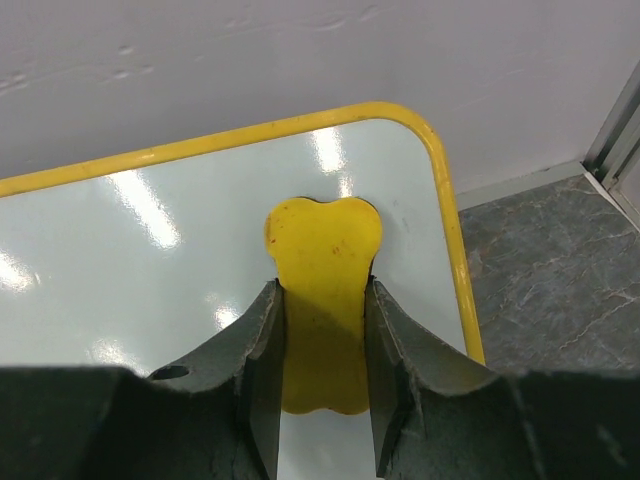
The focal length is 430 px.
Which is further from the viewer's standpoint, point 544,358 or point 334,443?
point 544,358

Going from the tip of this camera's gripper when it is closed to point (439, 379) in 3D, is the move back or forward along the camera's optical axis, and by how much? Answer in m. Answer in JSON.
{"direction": "back", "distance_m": 0.081}

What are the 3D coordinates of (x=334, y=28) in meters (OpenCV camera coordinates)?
(0.008, -0.117, 0.239)

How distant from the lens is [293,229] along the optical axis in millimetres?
136

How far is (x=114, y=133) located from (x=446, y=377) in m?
0.25

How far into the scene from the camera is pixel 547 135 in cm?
36.4

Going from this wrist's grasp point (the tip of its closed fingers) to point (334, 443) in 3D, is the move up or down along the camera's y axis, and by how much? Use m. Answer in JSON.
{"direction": "down", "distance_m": 0.059}

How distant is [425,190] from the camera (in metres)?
0.16

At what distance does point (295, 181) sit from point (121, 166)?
6.0cm

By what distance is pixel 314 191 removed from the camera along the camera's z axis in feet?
0.51

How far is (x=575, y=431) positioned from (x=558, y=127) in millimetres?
392

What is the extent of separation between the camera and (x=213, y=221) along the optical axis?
0.15m

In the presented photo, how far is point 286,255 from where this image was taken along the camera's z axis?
0.14 m

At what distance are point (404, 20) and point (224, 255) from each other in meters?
0.18

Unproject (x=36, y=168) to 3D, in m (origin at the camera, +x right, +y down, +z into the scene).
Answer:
(-0.168, -0.042, 0.259)

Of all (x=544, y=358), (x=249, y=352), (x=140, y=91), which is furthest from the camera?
(x=544, y=358)

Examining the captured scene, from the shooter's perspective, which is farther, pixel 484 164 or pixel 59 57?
pixel 484 164

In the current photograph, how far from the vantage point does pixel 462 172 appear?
36.9 cm

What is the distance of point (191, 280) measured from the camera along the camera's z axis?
0.16 metres

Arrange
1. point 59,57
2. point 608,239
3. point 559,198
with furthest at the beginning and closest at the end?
point 559,198, point 608,239, point 59,57

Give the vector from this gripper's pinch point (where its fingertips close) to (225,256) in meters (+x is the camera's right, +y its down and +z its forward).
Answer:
(-0.036, -0.011, 0.007)

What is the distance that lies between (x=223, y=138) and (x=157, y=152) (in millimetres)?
23

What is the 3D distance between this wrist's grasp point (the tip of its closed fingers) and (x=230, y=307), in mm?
37

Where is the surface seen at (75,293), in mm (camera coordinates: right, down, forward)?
(-85, 19, 153)

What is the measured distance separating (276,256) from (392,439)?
0.07 meters

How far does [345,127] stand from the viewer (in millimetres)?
155

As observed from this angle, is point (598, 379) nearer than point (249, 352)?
Yes
